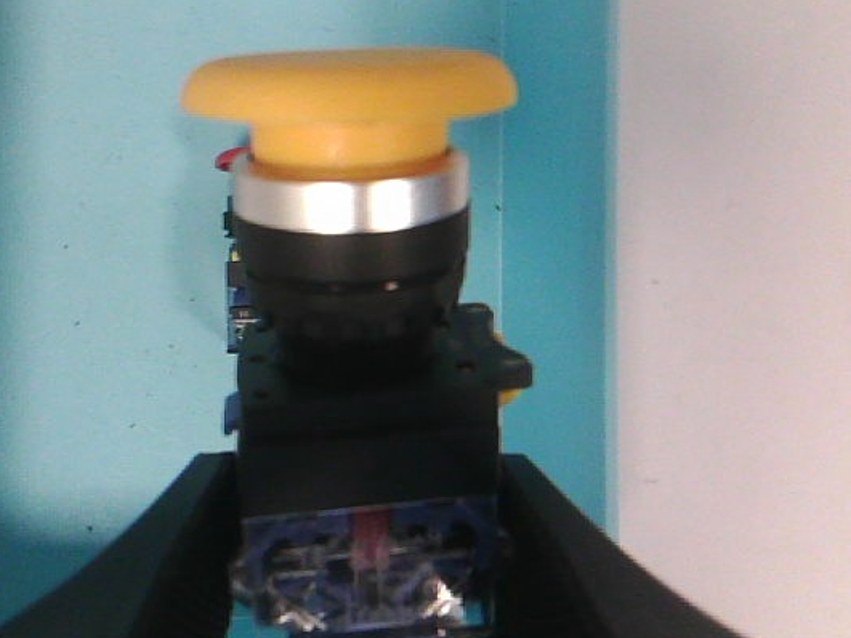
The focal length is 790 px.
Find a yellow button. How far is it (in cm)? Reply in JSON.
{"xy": [354, 111], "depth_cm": 8.6}
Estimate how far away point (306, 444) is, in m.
0.10
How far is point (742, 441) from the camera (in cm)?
34.0
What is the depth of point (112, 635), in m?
0.07
